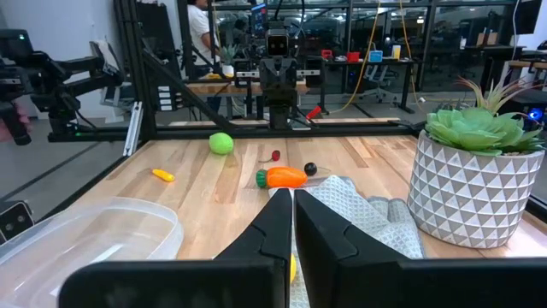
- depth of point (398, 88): 411 cm
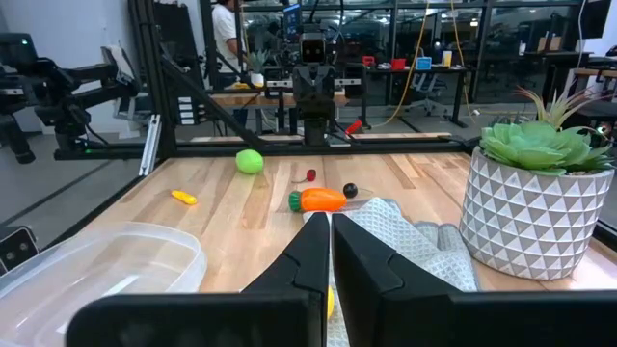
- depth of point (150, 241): 39 cm
